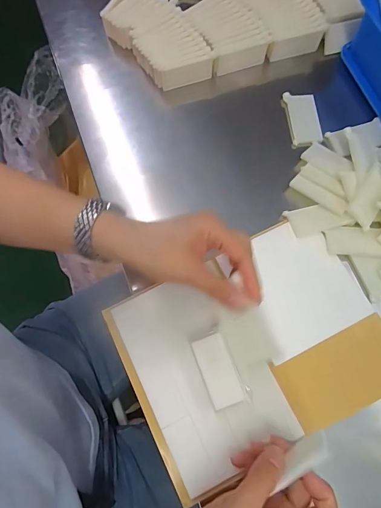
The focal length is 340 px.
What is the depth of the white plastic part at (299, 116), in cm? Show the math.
Opposite edges: (287, 92), (301, 147)
Real size ≈ 7.6 cm
Apparent size = √((301 - 287)² + (147 - 92)²) = 57 px
Distance from the camera = focal length · real size / apparent size = 340 · 7.6 / 57 = 45.3 cm
